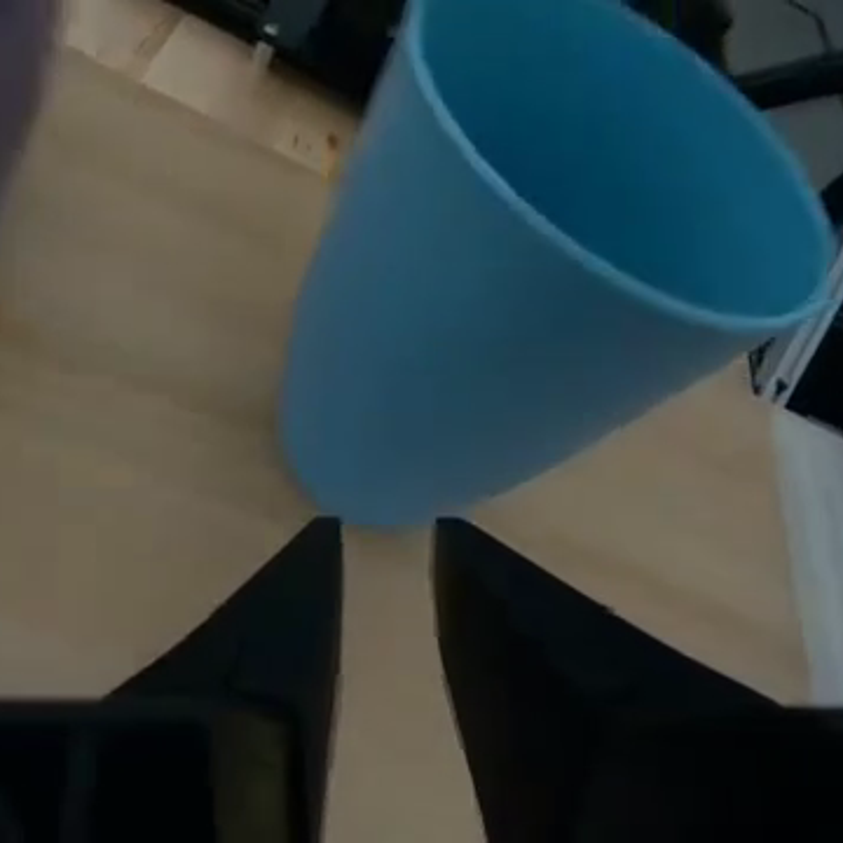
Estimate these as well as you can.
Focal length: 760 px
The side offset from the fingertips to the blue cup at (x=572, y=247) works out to 0.9 inches right.
